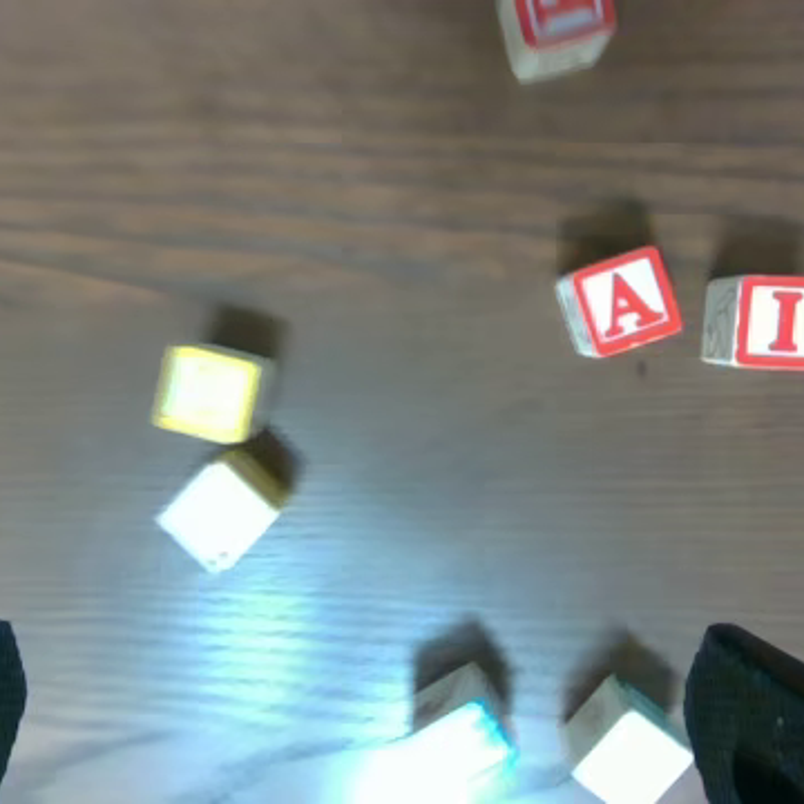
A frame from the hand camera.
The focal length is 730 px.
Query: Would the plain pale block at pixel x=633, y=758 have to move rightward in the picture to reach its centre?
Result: No
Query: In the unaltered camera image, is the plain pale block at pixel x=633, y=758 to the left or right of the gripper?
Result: Right
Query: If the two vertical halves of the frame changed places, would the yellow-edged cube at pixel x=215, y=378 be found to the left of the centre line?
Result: No
